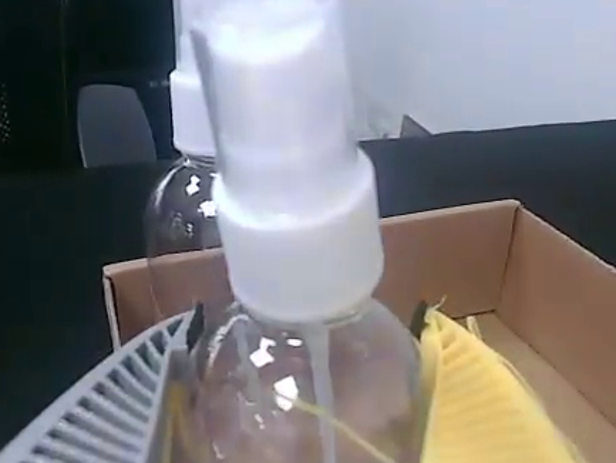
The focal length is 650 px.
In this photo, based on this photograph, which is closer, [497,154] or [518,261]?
[518,261]

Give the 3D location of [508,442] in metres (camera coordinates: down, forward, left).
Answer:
(0.029, 0.092, -0.028)

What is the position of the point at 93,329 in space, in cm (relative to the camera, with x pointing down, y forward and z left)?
(4.0, 26.3, 8.8)

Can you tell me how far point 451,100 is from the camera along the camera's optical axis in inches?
47.59

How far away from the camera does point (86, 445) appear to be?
0.291 feet

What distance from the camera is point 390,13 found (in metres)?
1.360

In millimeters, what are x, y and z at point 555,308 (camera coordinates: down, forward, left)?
(27, 236, -88)

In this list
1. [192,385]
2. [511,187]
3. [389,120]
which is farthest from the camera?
[389,120]

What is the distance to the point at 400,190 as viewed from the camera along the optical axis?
1.256 feet

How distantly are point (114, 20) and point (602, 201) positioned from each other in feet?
4.364

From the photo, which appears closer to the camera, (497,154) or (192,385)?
(192,385)

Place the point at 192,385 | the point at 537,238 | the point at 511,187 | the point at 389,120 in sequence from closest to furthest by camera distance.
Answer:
the point at 192,385, the point at 537,238, the point at 511,187, the point at 389,120

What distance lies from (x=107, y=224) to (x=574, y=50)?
2.618 feet

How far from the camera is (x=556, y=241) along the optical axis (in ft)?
0.751

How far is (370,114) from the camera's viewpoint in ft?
4.970

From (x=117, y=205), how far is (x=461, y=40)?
37.31 inches

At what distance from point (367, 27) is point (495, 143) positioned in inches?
42.86

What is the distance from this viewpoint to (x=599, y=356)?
0.222 m

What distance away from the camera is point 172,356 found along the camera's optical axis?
10.8 cm

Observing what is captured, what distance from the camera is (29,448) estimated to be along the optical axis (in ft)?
0.282

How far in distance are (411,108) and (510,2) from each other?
34.9cm

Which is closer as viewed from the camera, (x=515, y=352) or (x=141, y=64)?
(x=515, y=352)

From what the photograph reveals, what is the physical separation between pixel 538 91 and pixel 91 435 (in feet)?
3.320
